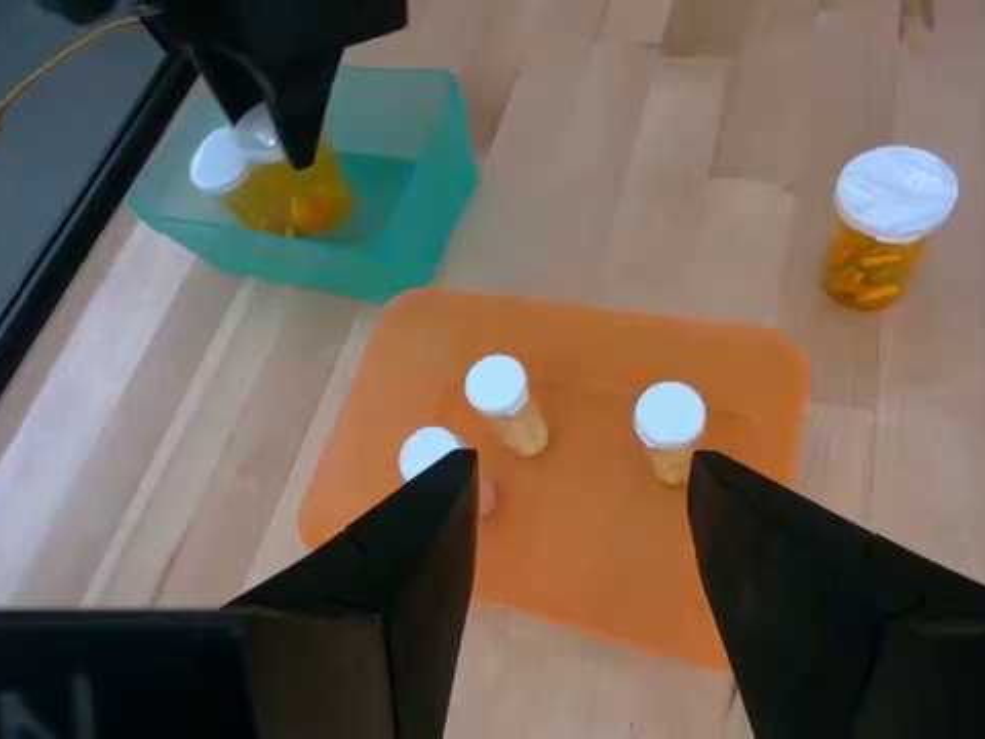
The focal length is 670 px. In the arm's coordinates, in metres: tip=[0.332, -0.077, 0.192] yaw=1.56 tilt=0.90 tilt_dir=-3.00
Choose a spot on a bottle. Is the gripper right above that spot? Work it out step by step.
Bottle: at (895, 191)
Going straight down, the gripper lands at: (638, 663)
Offset right in the image ≈ 0.125 m
Offset up in the image ≈ 0.168 m
Image right, in the arm's axes = (cos(yaw), sin(yaw)) = (cos(1.56), sin(1.56)) = (0.011, 1.000)
Image up, in the arm's axes = (-sin(yaw), cos(yaw)) = (-1.000, 0.011)
Move = offset right × image right + offset up × image up = 0.125 × (0.011, 1.000) + 0.168 × (-1.000, 0.011) = (-0.167, 0.127) m
Target = tip + move = (0.332, -0.077) + (-0.167, 0.127) = (0.165, 0.050) m
Length of the move = √((-0.167)² + 0.127²) = 0.210 m
Lined up (within 0.02 m)? 0.210 ≥ 0.02, so no
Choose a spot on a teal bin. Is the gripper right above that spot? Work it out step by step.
Teal bin: at (395, 124)
Going straight down, the gripper lands at: (638, 663)
Offset right in the image ≈ -0.124 m
Offset up in the image ≈ 0.317 m
Image right, in the arm's axes = (cos(yaw), sin(yaw)) = (cos(1.56), sin(1.56)) = (0.011, 1.000)
Image up, in the arm's axes = (-sin(yaw), cos(yaw)) = (-1.000, 0.011)
Move = offset right × image right + offset up × image up = -0.124 × (0.011, 1.000) + 0.317 × (-1.000, 0.011) = (-0.318, -0.121) m
Target = tip + move = (0.332, -0.077) + (-0.318, -0.121) = (0.014, -0.198) m
Length of the move = √((-0.318)² + (-0.121)²) = 0.340 m
Lined up (within 0.02 m)? 0.340 ≥ 0.02, so no
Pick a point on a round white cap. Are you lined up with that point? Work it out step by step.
Round white cap: at (495, 380)
Going straight down, the gripper lands at: (638, 663)
Offset right in the image ≈ -0.047 m
Offset up in the image ≈ 0.103 m
Image right, in the arm's axes = (cos(yaw), sin(yaw)) = (cos(1.56), sin(1.56)) = (0.011, 1.000)
Image up, in the arm's axes = (-sin(yaw), cos(yaw)) = (-1.000, 0.011)
Move = offset right × image right + offset up × image up = -0.047 × (0.011, 1.000) + 0.103 × (-1.000, 0.011) = (-0.104, -0.046) m
Target = tip + move = (0.332, -0.077) + (-0.104, -0.046) = (0.228, -0.123) m
Length of the move = √((-0.104)² + (-0.046)²) = 0.114 m
Lined up (within 0.02 m)? 0.114 ≥ 0.02, so no
